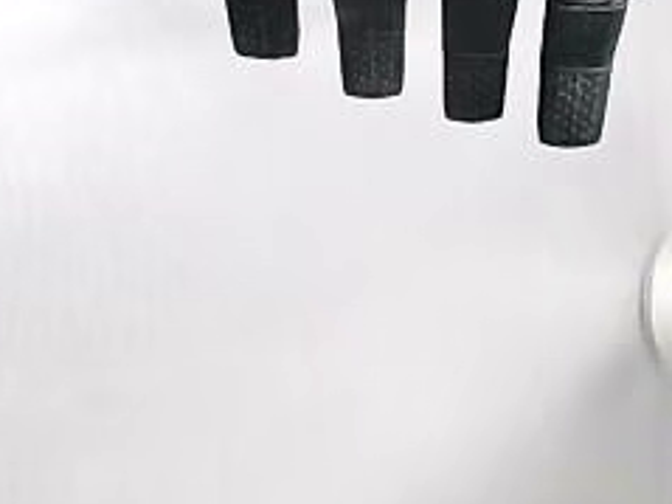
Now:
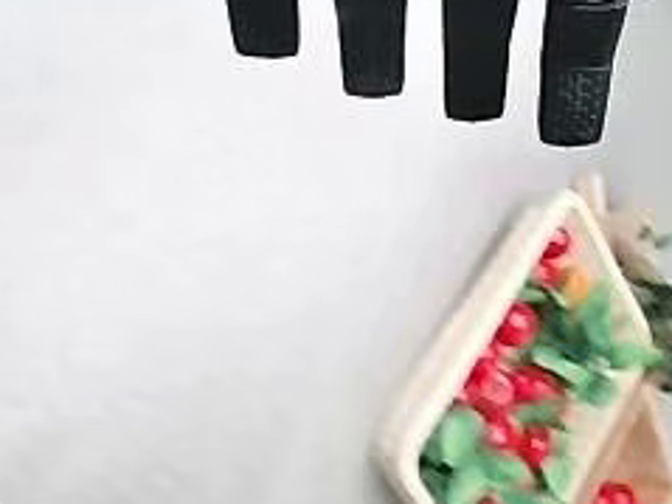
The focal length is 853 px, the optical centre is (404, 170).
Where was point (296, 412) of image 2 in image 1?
out of view
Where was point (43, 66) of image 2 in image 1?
out of view
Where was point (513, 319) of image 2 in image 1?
out of view
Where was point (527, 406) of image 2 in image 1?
out of view
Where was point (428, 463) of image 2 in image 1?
out of view
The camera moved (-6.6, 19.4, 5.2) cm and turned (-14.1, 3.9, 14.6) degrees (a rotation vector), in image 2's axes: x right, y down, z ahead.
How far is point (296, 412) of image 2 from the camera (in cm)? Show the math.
Same point in image 1: out of view, so can't triangulate
Estimated depth: about 78.6 cm
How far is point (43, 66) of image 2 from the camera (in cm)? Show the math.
Same point in image 1: out of view, so can't triangulate
Estimated depth: about 60.1 cm
